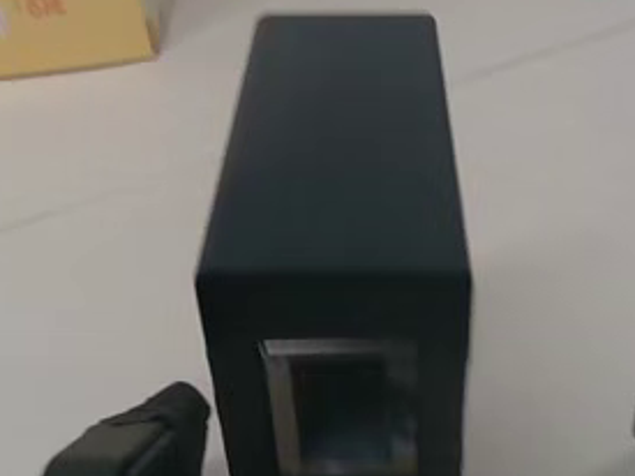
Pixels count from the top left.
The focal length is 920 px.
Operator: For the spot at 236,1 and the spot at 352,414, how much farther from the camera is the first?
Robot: 0.168 m
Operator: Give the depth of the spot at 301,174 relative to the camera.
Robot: 0.075 m
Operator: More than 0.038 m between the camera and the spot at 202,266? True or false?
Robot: true
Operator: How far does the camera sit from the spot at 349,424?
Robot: 0.067 m
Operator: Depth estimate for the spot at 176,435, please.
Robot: 0.089 m
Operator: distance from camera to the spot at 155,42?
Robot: 0.214 m
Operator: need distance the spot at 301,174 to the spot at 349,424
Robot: 0.021 m
